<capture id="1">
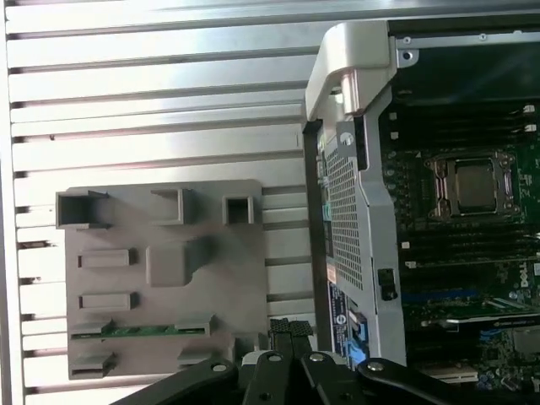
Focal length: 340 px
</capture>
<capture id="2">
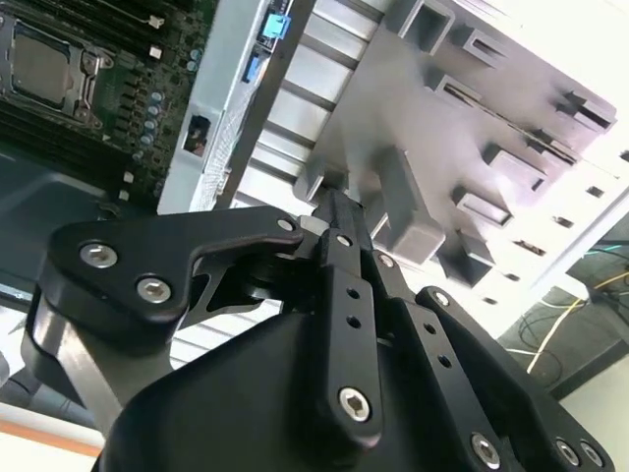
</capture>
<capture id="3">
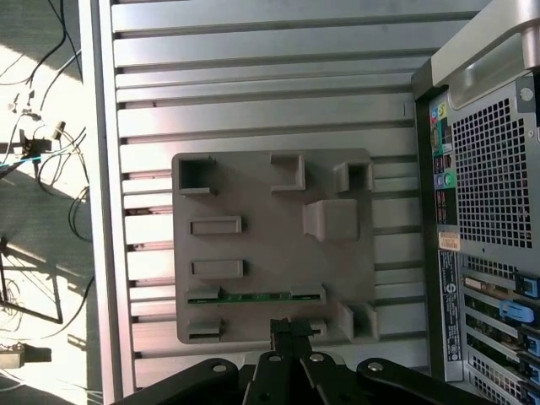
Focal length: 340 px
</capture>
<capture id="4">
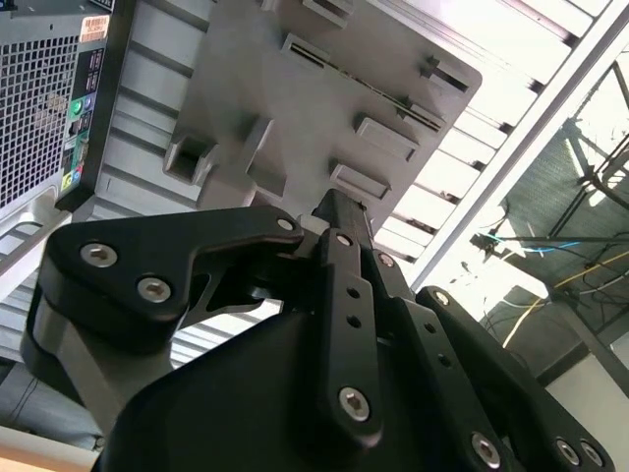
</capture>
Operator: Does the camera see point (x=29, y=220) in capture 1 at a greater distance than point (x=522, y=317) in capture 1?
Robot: yes
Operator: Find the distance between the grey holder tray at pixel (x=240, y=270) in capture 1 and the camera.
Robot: It's roughly 366 mm from the lens.
